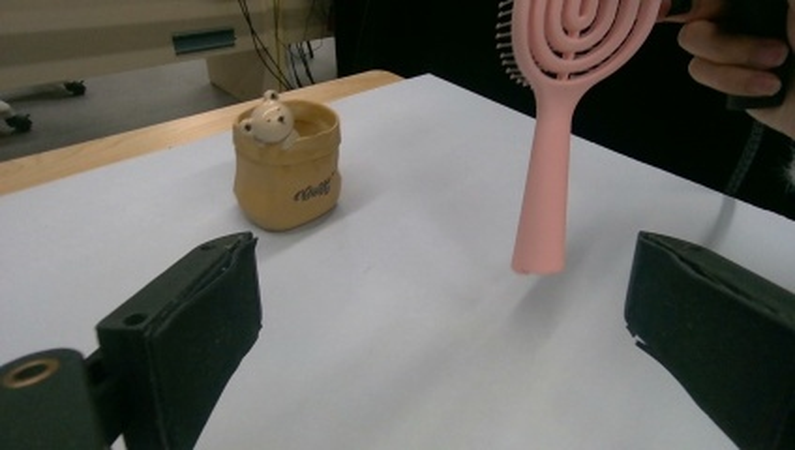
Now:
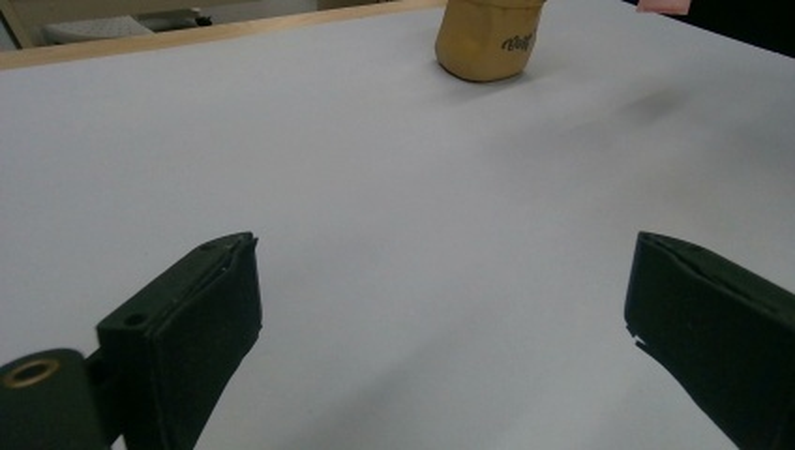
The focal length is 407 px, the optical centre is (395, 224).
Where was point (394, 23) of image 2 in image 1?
[211, 149]
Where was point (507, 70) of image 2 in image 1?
[310, 214]
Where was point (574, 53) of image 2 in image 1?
[399, 168]
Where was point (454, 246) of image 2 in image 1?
out of view
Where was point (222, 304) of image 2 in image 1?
on the gripper
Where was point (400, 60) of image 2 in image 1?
[200, 208]
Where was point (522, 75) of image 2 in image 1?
[335, 210]
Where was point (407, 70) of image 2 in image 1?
[205, 223]
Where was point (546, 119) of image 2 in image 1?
[346, 275]
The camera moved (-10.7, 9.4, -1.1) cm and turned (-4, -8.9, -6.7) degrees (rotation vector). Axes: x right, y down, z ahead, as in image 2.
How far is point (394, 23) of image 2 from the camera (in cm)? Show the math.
Match in image 1: (211, 149)
Lens distortion: small
Corrected for the turn = (211, 149) rotated by (4, 8.9, 6.7) degrees = (291, 107)
Shift in x = 291 − 394 = -103 px
Pixels from centre = 291 − 395 = -104 px
Depth = (focal length × move right − pixels from centre × move ahead) / shift = (407 × (-10.7) − (-104) × (-1.1)) / (-103) = (-4354.9 − 114.4) / (-103) = -4469.3 / (-103) = 43.4 cm
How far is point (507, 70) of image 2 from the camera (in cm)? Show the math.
Match in image 1: (310, 214)
Lens distortion: small
Corrected for the turn = (310, 214) rotated by (4, 8.9, 6.7) degrees = (377, 180)
Shift in x = 377 − 507 = -130 px
Pixels from centre = 377 − 395 = -18 px
Depth = (focal length × move right − pixels from centre × move ahead) / shift = (407 × (-10.7) − (-18) × (-1.1)) / (-130) = (-4354.9 − 19.8) / (-130) = -4374.7 / (-130) = 33.7 cm
